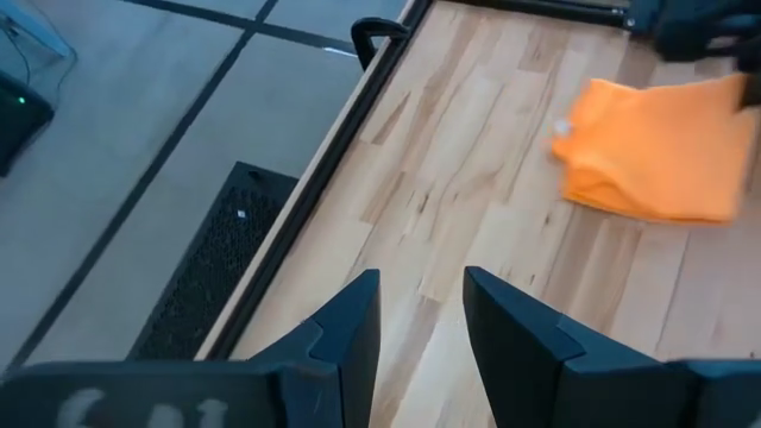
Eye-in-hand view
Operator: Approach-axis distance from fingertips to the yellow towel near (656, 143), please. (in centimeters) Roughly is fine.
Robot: Around 32 cm forward.
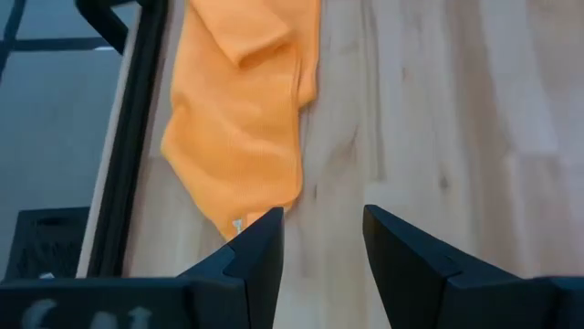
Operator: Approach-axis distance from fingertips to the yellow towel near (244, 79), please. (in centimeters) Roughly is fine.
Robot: Around 22 cm forward.
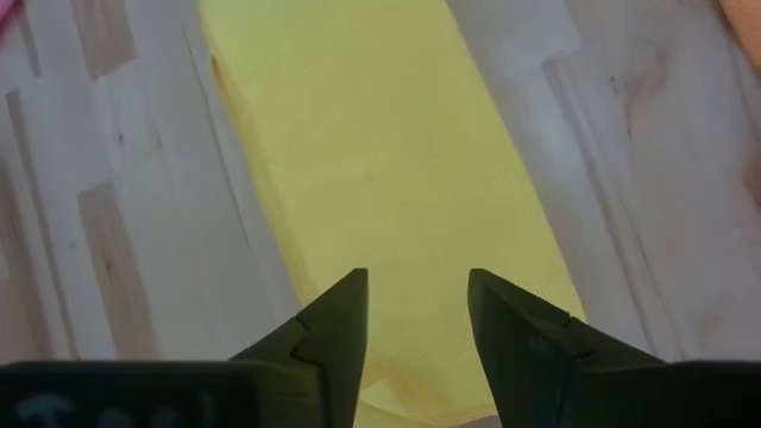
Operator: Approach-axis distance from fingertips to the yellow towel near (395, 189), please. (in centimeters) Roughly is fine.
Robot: Around 12 cm forward.
